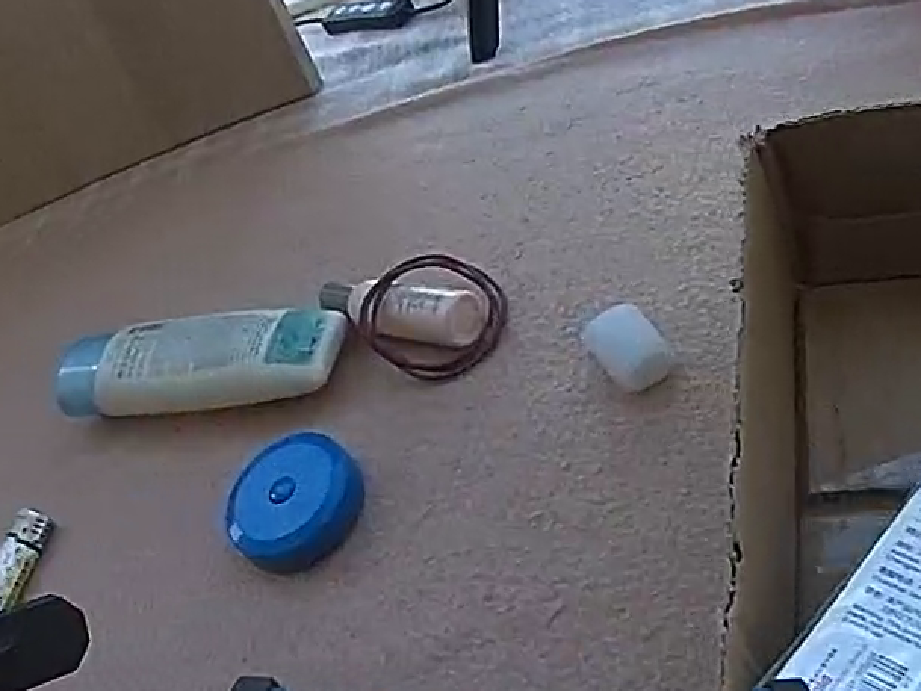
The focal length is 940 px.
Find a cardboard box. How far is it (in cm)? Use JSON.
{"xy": [868, 343], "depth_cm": 26.4}
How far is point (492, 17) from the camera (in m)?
0.453
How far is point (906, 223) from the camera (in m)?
0.258
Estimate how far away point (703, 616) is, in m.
0.242
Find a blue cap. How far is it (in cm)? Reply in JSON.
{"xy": [297, 493], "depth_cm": 30.6}
